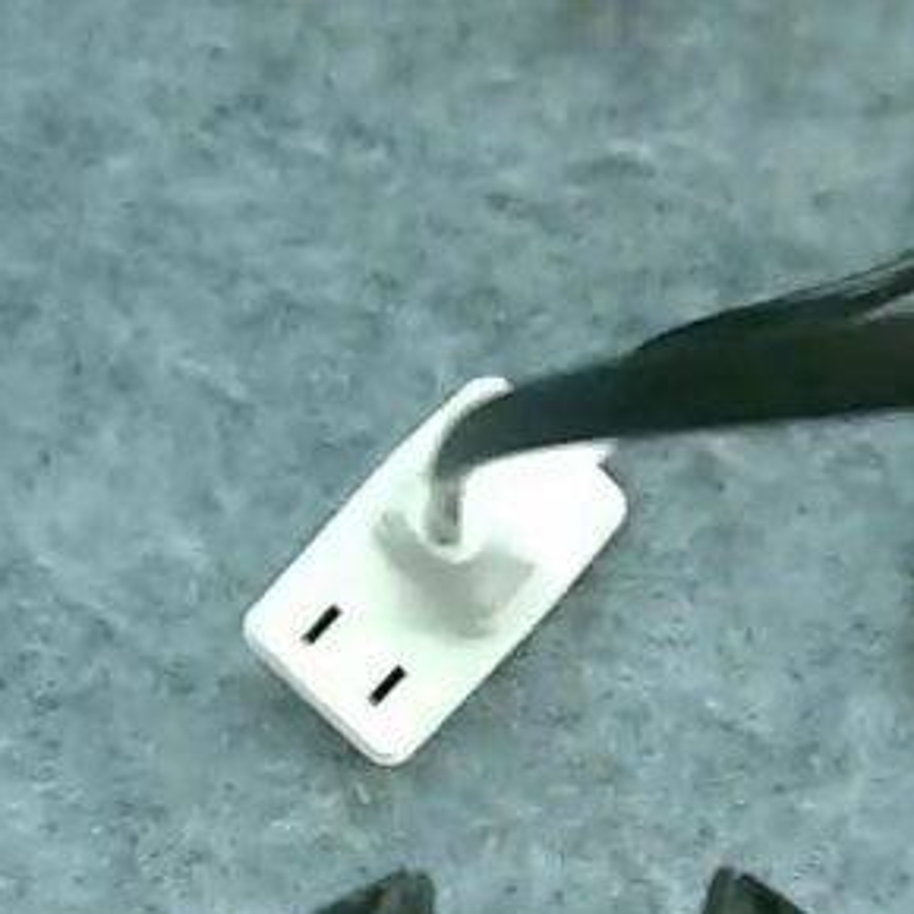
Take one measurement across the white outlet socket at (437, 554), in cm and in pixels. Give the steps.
Physical size ≈ 2.9 cm
Opposite edges: (364, 486), (525, 637)
Size in the image = √((525 - 364)² + (637 - 486)²) = 221 px
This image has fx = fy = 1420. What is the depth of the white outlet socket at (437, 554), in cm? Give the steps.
Distance from the camera = focal length · physical size / size in the image = 1420 · 2.9 / 221 = 18.6 cm
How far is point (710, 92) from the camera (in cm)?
19.3
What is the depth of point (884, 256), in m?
0.194
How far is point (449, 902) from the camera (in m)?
0.212
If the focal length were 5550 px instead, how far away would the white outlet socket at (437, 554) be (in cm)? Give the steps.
Distance from the camera = focal length · physical size / size in the image = 5550 · 2.9 / 221 = 72.8 cm
